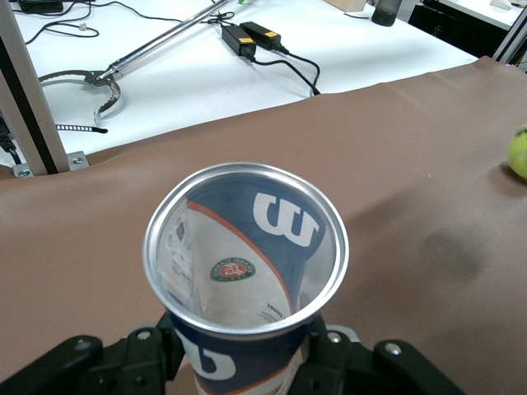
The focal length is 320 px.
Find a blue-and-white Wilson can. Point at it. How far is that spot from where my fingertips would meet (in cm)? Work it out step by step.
Where the fingertips would meet: pixel (246, 321), depth ≈ 16.4 cm
Blue-and-white Wilson can: pixel (245, 248), depth ≈ 16.1 cm
Ahead = object depth − fingertip depth = 16.1 − 16.4 = -0.3 cm
Right of the fingertips ≈ 0.0 cm
Down from the fingertips ≈ -3.8 cm
Total distance = √(ahead² + right² + down²) = √((-0.3)² + 0.0² + (-3.8)²) = 3.8 cm
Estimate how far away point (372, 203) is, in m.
0.45
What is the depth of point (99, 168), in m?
0.40
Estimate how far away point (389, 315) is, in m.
0.34
